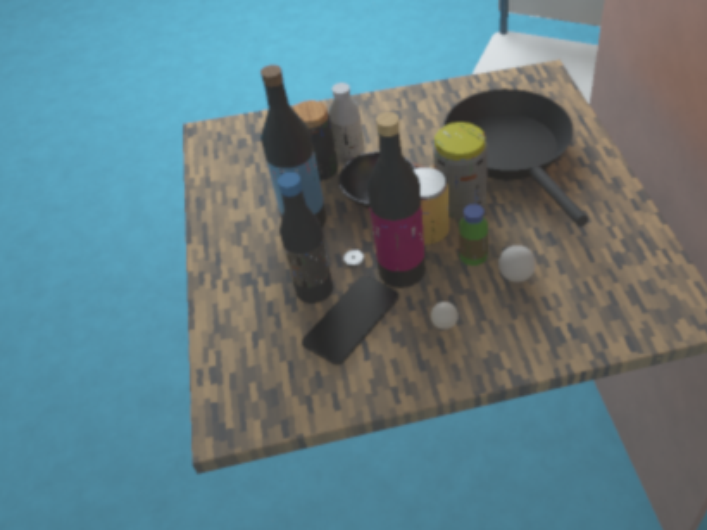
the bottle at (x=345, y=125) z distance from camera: 1.32m
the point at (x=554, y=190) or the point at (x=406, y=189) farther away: the point at (x=554, y=190)
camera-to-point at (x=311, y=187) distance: 1.21m
